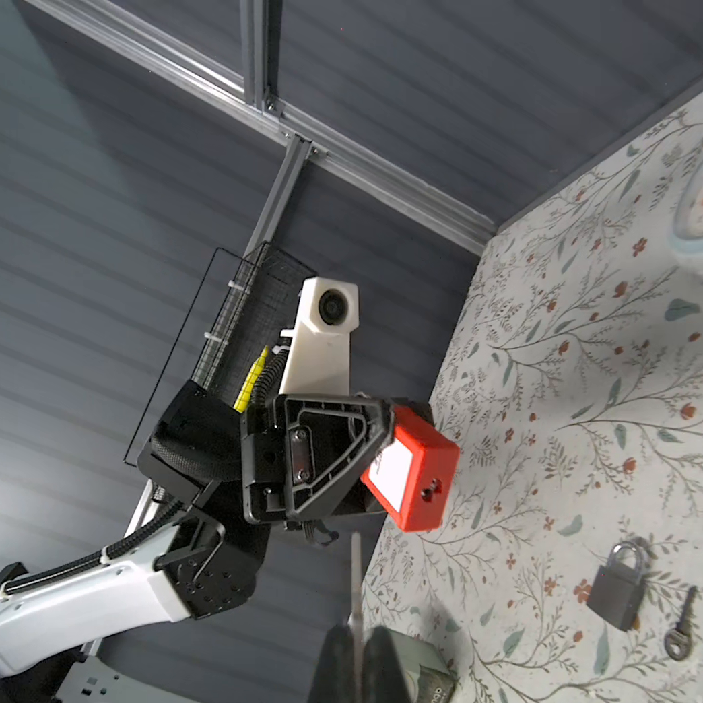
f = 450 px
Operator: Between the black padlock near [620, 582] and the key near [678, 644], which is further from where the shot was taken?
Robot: the black padlock
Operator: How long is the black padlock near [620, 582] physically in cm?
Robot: 5.2 cm
